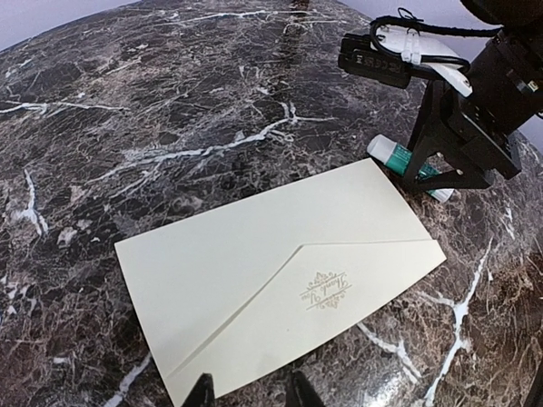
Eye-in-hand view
State the gripper-frame displacement from the fingertips to the small white cap at pixel x=382, y=145.
A) right 11.6 cm, then down 4.5 cm, then forward 18.9 cm
B) right 11.6 cm, then up 4.5 cm, then forward 18.9 cm
C) left 11.6 cm, then down 4.5 cm, then forward 18.9 cm
D) left 11.6 cm, then up 4.5 cm, then forward 18.9 cm
B
How close are the fingertips to the envelope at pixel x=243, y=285, distance-wise?
A) 14.2 cm
B) 9.4 cm
C) 21.4 cm
B
